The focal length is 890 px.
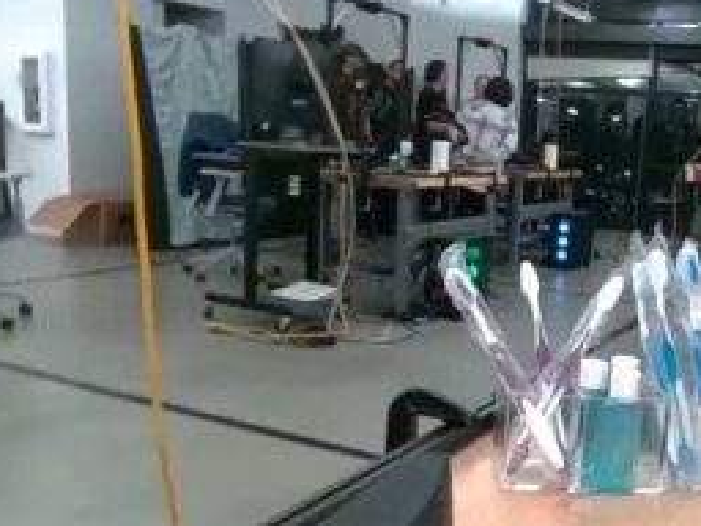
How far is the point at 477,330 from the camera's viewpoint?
0.685 metres

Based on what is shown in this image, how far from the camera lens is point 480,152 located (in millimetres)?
5466

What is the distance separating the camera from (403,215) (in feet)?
16.624

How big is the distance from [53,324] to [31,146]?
231.7 centimetres

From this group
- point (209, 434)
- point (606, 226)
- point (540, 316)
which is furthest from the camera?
point (606, 226)

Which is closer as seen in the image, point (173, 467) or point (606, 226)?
point (173, 467)

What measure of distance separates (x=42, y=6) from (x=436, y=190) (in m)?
3.060

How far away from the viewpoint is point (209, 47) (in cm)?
633.7

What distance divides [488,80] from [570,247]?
3.914 ft

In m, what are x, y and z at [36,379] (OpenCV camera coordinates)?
(-1.221, 0.475, 3.804)

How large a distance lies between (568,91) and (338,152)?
172.2 centimetres

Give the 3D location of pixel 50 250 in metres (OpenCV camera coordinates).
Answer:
(-1.998, -0.067, 6.576)

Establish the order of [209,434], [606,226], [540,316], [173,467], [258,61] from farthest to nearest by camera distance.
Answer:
[606,226], [258,61], [209,434], [173,467], [540,316]

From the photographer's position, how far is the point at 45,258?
20.576ft

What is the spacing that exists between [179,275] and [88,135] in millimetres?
1346

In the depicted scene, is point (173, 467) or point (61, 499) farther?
point (173, 467)

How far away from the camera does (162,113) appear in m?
6.368

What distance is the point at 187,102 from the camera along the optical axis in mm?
6365

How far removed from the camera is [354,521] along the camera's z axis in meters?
0.083

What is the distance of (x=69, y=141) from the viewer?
6630mm

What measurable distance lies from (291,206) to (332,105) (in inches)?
26.31

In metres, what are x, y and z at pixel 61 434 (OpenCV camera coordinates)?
(-0.950, 0.584, 3.181)
